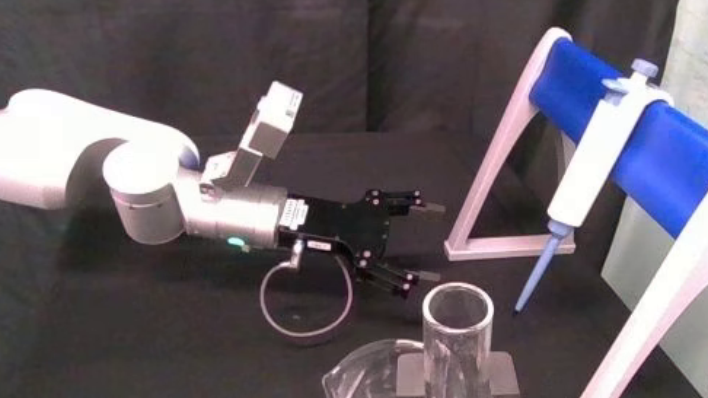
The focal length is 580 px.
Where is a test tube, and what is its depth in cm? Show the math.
Pixel: (456, 309)
Edges: (426, 385), (488, 385)
Span in the image = 488 − 426 = 62 px
Actual span ≈ 1.5 cm
Depth = focal length × actual span ÷ span in the image = 580 × 1.5 ÷ 62 = 14.0 cm
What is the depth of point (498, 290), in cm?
64.6
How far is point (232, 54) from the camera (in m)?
0.855
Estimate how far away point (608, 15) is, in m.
0.902
